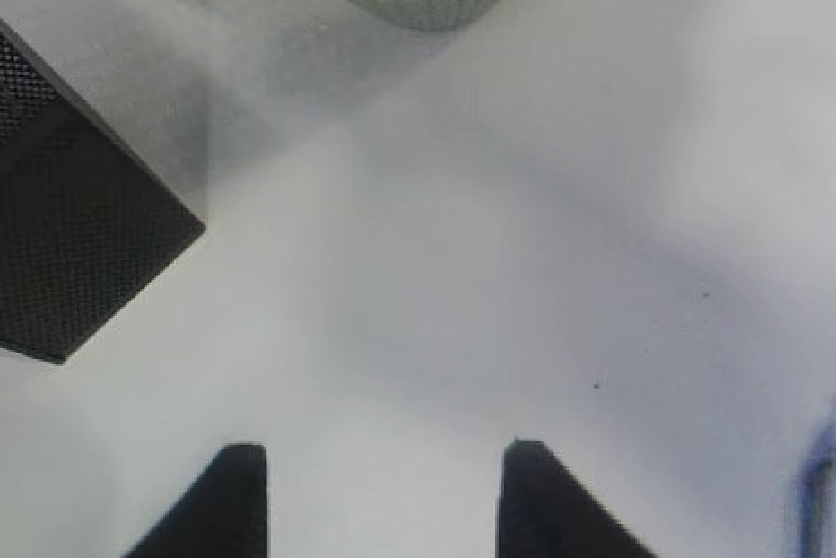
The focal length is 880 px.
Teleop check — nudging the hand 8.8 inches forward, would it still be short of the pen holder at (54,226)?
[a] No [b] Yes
a
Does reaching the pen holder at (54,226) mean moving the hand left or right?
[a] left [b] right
a
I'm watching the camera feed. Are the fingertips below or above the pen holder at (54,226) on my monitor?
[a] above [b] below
b
